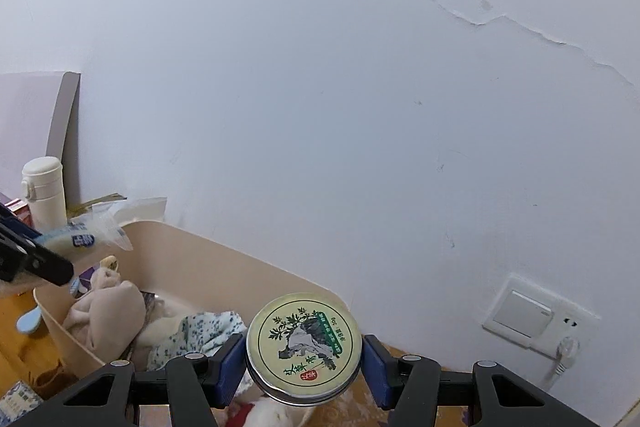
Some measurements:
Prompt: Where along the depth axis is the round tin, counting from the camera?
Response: 0.131 m

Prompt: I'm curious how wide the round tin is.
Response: 0.045 m

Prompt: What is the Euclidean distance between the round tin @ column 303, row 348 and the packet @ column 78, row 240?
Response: 0.175 m

